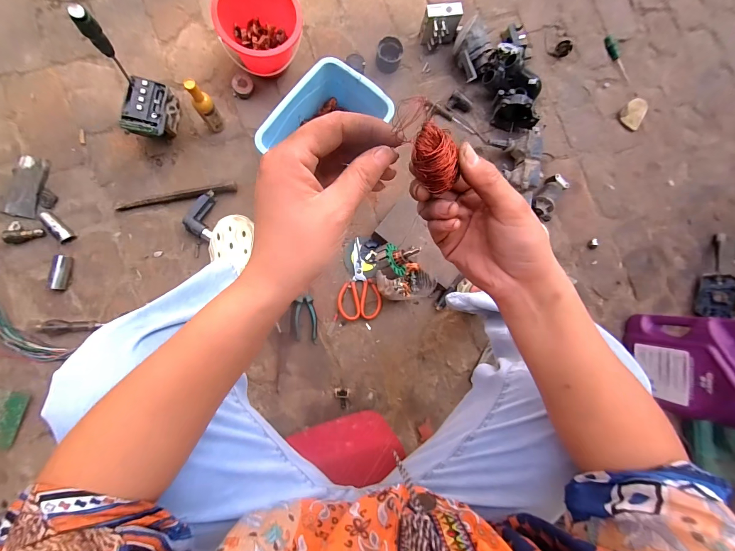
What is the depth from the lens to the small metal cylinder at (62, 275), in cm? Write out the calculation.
Edge pixels: (64, 255), (56, 291)
Actual size parallel to the image plane ≈ 8.3 cm
Apparent size = √((64 - 56)² + (291 - 255)²) = 37 px
Focal length ≈ 320 px
Distance = focal length · actual size / apparent size = 320 · 8.3 / 37 = 71.8 cm
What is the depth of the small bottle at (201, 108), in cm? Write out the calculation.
Edge pixels: (186, 79), (221, 131)
Actual size parallel to the image plane ≈ 13.8 cm
Apparent size = √((221 - 186)² + (131 - 79)²) = 63 px
Distance = focal length · actual size / apparent size = 320 · 13.8 / 63 = 70.1 cm
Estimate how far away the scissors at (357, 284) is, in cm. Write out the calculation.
Edge pixels: (357, 236), (357, 320)
Actual size parallel to the image plane ≈ 20.7 cm
Apparent size = 320 - 236 = 84 px
Distance = focal length · actual size / apparent size = 320 · 20.7 / 84 = 78.9 cm
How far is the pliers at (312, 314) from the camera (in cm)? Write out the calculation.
Edge pixels: (311, 296), (311, 340)
Actual size parallel to the image plane ≈ 10.8 cm
Apparent size = 340 - 296 = 44 px
Distance = focal length · actual size / apparent size = 320 · 10.8 / 44 = 78.5 cm
